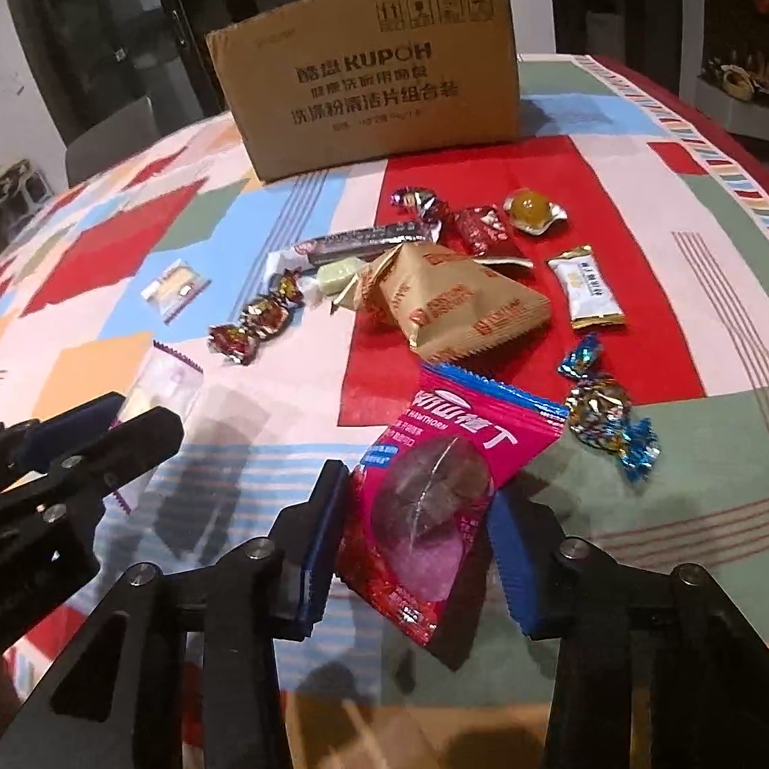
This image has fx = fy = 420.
To push the jelly cup off the farther of the photo's left and right edges, which side of it do I poke, right or left?
right
If you cut the photo in half but wanted to keep the white-gold sachet at <585, 286>, which half would you keep, left or right?
right
Should a gripper that must stay clear of the jelly cup avoid moving right from the dark snack bar, as seen by the camera?
yes
In image terms, which way, left or right, should the gripper shift to go from the white-gold sachet at <585, 286> over to the dark snack bar?
left
If a label said the gold bag at <450, 306> is longer than the jelly cup, would the label be inaccurate?
no
